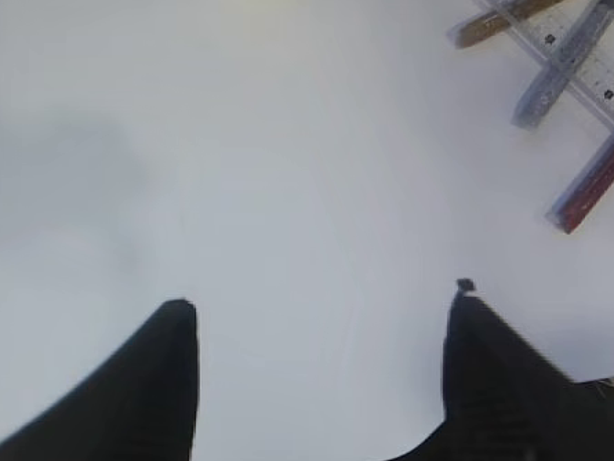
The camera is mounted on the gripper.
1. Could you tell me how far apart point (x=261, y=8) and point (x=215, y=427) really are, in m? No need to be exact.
0.25
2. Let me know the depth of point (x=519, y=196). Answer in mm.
425
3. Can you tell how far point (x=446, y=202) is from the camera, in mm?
420
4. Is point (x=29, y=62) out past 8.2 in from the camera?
yes
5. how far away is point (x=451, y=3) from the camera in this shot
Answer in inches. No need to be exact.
17
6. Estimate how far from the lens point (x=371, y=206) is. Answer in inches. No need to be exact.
16
